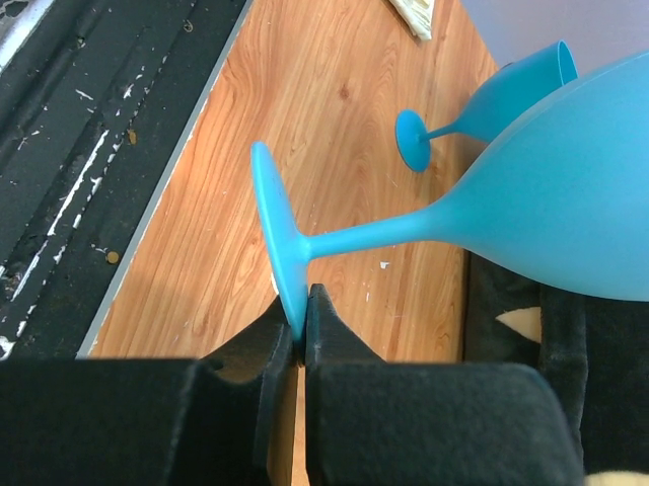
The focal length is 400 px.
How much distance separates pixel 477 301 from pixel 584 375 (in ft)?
0.457

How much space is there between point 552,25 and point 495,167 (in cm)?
71.5

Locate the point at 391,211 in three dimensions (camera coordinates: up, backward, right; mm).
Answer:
(31, -420, 75)

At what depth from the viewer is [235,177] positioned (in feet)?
0.934

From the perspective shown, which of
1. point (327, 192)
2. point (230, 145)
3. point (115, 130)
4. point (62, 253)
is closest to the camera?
point (62, 253)

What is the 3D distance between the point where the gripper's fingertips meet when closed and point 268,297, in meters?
0.149

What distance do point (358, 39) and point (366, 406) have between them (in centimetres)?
44.2

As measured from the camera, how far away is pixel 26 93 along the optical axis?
0.198 meters

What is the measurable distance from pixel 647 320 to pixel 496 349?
0.139m

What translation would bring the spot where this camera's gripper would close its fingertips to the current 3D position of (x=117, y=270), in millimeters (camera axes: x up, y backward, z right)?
(2, -74, -110)

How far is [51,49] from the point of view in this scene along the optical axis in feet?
0.682

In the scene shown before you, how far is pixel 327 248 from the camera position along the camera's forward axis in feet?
0.441

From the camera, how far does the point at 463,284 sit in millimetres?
519

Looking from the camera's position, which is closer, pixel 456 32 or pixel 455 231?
pixel 455 231

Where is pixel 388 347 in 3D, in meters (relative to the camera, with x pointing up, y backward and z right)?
(-0.107, -0.391, 0.067)

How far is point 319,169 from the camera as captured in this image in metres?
0.348

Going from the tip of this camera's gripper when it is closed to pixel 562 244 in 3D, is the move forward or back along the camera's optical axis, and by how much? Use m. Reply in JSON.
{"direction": "back", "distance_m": 0.037}

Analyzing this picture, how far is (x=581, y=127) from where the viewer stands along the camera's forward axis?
106 mm

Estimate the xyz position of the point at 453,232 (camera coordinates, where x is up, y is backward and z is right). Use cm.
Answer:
(0.3, -12.9, 4.3)

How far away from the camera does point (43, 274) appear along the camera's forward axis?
196 mm

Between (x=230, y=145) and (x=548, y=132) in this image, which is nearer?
(x=548, y=132)

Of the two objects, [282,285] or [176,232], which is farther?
[176,232]

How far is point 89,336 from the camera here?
0.209 metres

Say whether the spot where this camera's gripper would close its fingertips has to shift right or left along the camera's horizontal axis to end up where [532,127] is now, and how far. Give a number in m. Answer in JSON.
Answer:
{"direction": "right", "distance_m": 0.070}

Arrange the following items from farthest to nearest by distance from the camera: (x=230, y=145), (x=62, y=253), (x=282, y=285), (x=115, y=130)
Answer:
(x=230, y=145) > (x=115, y=130) > (x=62, y=253) > (x=282, y=285)

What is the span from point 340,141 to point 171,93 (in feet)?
0.532

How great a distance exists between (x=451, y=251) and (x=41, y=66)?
44.8cm
